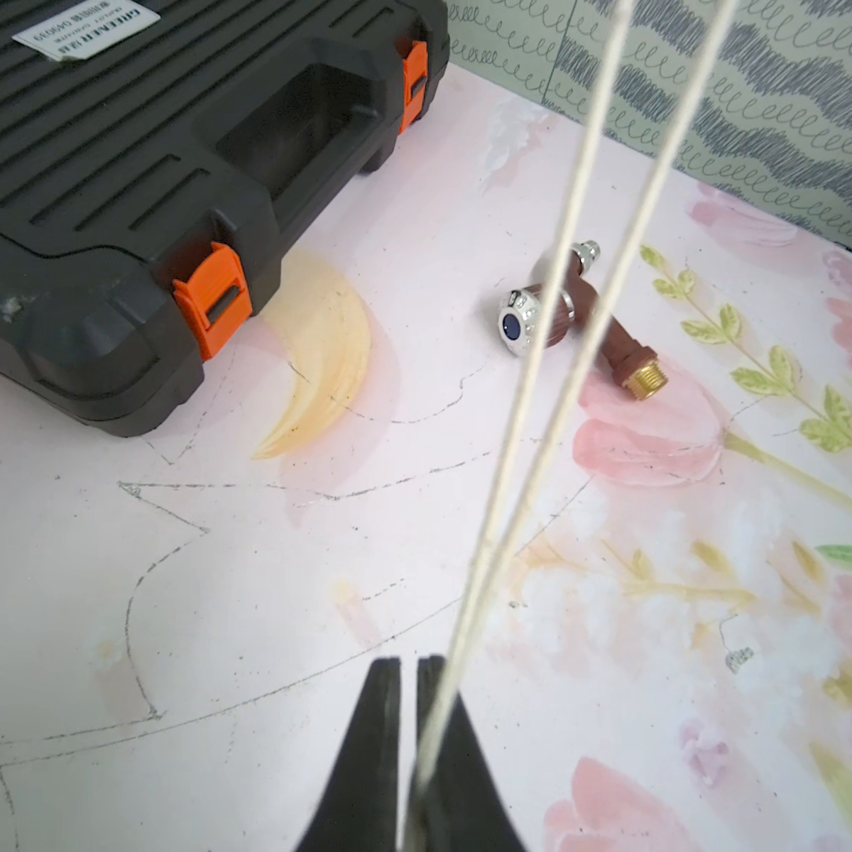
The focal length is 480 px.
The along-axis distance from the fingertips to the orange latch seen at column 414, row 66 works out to 13 in.
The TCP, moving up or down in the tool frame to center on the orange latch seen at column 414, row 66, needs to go 6 in up.
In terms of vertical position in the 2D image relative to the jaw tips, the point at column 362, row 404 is further up.
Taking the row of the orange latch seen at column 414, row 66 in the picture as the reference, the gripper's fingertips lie below it.
